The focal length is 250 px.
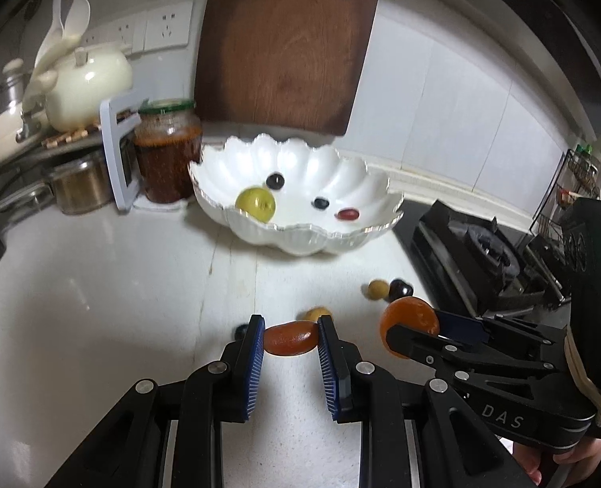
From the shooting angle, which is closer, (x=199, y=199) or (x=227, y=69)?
(x=199, y=199)

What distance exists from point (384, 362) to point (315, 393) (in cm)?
7.3

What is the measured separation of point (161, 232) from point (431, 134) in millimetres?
535

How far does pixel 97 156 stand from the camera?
240 millimetres

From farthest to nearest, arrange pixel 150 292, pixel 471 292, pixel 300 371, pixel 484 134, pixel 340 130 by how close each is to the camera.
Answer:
pixel 484 134
pixel 340 130
pixel 471 292
pixel 150 292
pixel 300 371

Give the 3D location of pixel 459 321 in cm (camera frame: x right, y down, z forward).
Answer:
(11.7, 5.4, 14.5)

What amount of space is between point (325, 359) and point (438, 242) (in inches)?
12.58

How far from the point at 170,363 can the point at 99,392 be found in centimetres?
7.5

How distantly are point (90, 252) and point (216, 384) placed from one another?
11.32 inches

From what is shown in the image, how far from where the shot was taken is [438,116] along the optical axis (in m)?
0.410

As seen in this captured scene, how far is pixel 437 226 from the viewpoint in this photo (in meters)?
0.339

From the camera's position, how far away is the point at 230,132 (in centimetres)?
40.9

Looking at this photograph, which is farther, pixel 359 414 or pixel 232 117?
pixel 232 117

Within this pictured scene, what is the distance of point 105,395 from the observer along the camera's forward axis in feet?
0.392

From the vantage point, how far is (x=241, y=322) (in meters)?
0.205

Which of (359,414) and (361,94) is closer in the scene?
(359,414)

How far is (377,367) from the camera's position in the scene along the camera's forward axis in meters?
0.075

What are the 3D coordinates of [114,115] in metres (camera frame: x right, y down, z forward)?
(-0.220, -0.161, 0.202)

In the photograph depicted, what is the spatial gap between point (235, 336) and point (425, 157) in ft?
1.705

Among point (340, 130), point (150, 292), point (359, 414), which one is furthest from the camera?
point (340, 130)

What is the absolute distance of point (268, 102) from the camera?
0.354 m

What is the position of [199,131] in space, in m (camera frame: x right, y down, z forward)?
(-0.138, -0.158, 0.294)

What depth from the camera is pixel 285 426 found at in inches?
5.58
